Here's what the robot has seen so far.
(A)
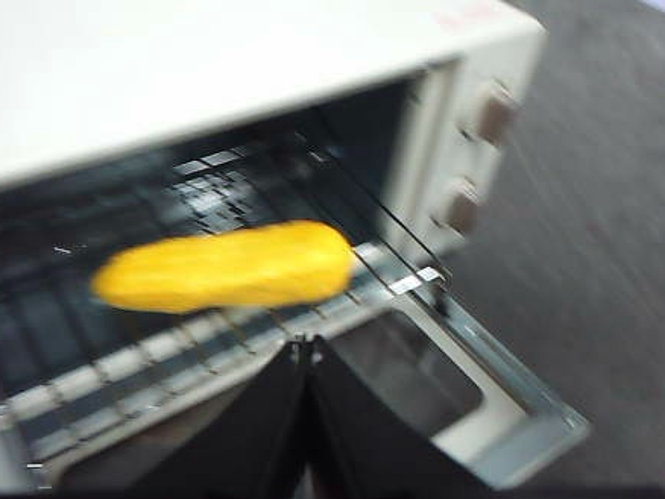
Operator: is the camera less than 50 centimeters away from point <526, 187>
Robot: No
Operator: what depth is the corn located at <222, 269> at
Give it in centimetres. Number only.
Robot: 35
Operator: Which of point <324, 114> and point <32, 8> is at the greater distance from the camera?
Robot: point <324, 114>
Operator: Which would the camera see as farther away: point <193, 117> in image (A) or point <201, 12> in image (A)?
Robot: point <201, 12> in image (A)
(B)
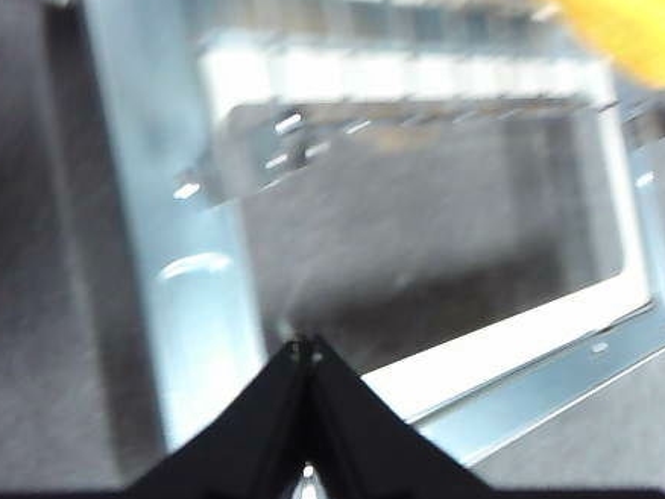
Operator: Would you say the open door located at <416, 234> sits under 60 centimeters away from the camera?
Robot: Yes
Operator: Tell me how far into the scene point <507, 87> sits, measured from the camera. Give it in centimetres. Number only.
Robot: 30
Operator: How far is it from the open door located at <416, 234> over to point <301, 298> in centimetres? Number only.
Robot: 7
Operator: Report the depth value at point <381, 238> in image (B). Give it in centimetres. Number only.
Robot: 29
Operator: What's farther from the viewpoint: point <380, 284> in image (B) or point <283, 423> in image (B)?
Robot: point <380, 284> in image (B)
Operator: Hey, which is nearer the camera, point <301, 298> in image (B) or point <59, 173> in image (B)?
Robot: point <59, 173> in image (B)
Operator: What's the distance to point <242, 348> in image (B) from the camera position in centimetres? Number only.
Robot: 19
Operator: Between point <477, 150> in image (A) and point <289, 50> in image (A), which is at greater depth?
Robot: point <477, 150> in image (A)
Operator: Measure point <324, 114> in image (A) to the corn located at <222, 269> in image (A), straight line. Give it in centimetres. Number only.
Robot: 18
